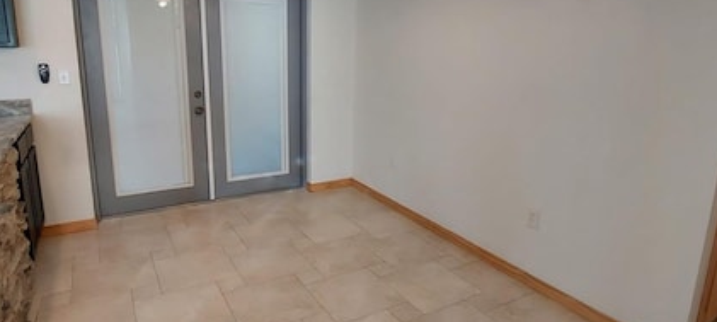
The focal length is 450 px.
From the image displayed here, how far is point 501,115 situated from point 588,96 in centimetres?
59

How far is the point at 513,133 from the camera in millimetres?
2725

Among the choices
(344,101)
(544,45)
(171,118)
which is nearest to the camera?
(544,45)

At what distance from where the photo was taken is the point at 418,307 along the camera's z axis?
99.8 inches

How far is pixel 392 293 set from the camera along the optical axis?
2.67 meters

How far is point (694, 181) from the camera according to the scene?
75.0 inches

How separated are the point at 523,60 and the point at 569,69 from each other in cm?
31

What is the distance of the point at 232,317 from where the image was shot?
2416 millimetres

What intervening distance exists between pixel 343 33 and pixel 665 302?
3.21 metres

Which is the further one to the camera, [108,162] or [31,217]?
[108,162]

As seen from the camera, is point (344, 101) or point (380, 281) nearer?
point (380, 281)

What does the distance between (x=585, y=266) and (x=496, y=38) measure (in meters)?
1.43

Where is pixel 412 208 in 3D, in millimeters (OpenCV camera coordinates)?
(466, 396, 3770)

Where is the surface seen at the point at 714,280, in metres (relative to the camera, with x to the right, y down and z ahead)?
(1.73, 0.58, 2.15)

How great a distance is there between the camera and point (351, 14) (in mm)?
4154

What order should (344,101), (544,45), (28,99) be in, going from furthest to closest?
1. (344,101)
2. (28,99)
3. (544,45)

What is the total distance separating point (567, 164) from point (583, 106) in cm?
33

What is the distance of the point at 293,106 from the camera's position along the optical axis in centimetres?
424

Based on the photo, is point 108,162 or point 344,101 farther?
point 344,101

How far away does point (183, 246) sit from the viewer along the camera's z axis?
3.23 metres

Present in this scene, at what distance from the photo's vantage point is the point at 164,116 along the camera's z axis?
3682 millimetres

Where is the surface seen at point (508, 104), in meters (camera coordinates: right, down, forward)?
(0.94, -0.35, 2.73)

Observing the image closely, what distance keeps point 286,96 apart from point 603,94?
9.06 ft
